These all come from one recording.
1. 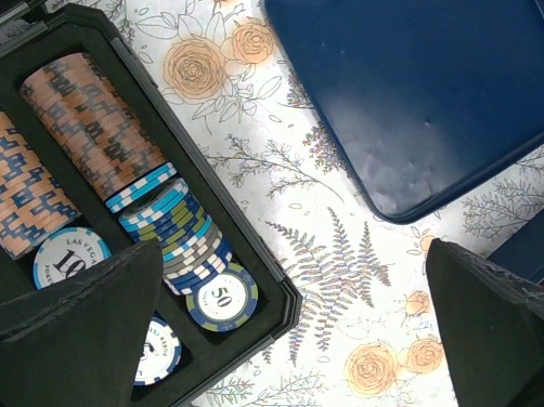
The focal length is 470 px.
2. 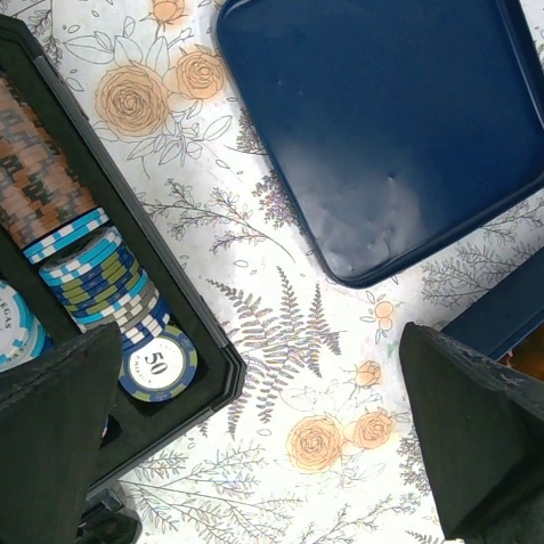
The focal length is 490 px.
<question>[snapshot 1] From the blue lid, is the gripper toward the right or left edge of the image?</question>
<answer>Left.</answer>
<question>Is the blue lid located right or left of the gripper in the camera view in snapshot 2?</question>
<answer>Right.</answer>
